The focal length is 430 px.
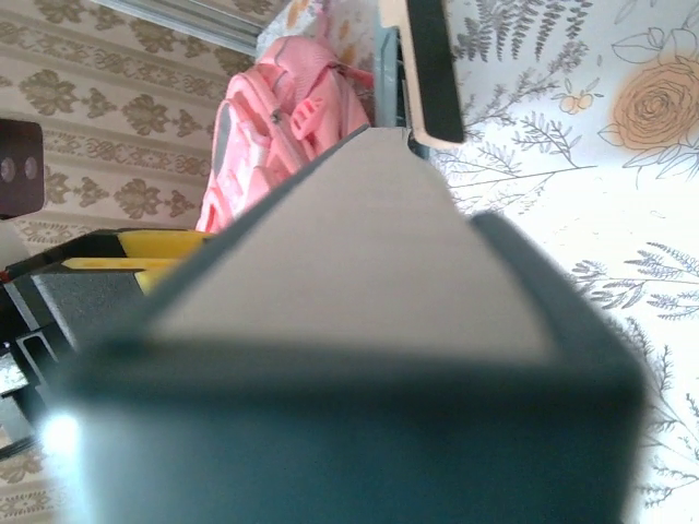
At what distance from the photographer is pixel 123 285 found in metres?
0.157

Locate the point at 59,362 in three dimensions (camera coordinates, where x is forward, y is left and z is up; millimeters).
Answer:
(164, 114, -39)

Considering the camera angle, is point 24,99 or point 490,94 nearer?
point 490,94

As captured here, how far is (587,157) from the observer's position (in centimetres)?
23.4

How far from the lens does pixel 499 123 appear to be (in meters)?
0.286

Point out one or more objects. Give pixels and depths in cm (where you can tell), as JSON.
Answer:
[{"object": "book", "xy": [360, 328]}, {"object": "bag", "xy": [284, 120], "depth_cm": 39.2}]

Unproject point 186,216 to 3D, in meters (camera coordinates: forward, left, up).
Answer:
(0.757, 0.296, 0.080)

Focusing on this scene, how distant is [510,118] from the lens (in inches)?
10.96

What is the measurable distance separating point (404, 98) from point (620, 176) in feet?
0.557

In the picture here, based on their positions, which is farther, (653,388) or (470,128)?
(470,128)

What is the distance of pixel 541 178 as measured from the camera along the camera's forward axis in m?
0.257

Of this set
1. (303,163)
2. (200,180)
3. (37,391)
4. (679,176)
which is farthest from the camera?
(200,180)

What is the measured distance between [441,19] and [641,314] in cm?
25.8

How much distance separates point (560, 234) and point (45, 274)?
24.9 cm

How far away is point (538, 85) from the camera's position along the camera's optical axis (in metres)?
0.262

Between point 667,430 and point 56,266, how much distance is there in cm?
27.4

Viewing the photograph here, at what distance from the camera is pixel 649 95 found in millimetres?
209

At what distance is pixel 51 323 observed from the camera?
15.9 centimetres
